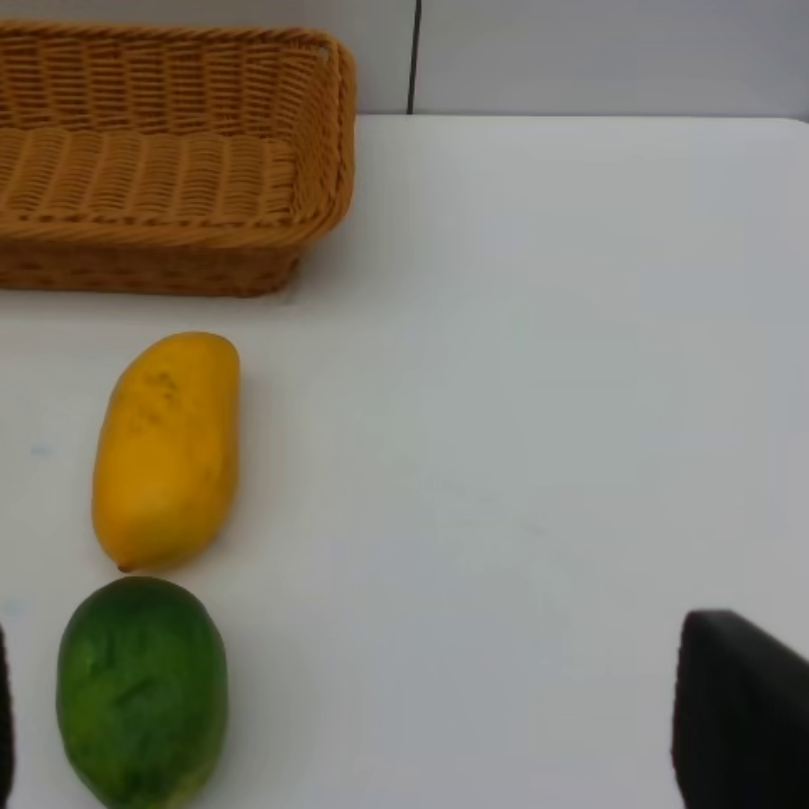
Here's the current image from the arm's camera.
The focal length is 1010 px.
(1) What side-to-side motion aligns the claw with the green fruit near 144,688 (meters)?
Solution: Left by 0.057 meters.
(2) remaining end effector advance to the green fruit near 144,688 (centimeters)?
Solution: 16.7 centimeters.
